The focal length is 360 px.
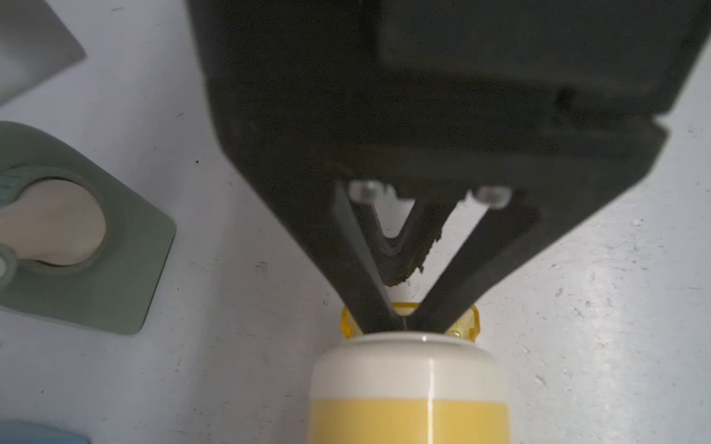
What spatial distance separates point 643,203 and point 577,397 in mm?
89

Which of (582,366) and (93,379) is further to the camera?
(93,379)

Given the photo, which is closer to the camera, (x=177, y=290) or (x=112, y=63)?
(x=177, y=290)

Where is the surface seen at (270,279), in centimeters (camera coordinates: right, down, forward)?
(-3.9, 2.7, 17.5)

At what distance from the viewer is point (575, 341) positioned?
13.7 cm

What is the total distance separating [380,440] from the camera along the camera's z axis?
6.3 centimetres

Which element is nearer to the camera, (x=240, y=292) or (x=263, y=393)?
(x=263, y=393)

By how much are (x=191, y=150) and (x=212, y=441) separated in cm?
14.4

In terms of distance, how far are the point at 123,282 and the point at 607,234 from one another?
0.699 feet

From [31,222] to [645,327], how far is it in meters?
0.220

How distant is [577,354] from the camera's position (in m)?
0.135

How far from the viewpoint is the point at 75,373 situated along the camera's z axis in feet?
0.578

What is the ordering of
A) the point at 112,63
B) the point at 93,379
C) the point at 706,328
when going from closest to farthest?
the point at 706,328 → the point at 93,379 → the point at 112,63

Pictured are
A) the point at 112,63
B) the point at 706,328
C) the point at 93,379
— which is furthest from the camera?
the point at 112,63

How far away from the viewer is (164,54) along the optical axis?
0.838 ft

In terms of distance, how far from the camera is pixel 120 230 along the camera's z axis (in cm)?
16.0

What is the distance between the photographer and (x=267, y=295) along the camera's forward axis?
0.172 meters

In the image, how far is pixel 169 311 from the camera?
0.588 ft

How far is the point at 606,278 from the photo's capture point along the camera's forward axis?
145mm

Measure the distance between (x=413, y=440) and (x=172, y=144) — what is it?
0.691 feet

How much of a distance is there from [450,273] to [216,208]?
150mm

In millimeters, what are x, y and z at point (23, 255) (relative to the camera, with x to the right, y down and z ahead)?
(-101, 11, 120)

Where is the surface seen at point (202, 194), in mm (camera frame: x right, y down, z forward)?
(-80, -12, 203)
